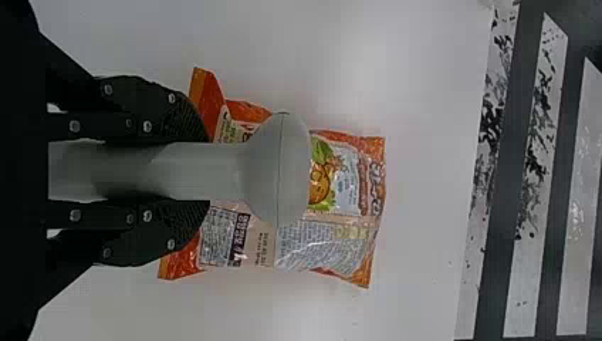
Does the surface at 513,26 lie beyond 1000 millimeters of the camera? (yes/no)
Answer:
yes
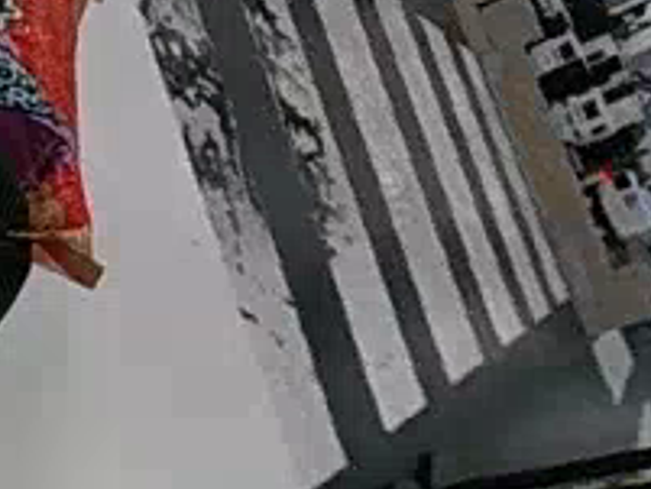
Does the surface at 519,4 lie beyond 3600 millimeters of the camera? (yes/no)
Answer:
yes
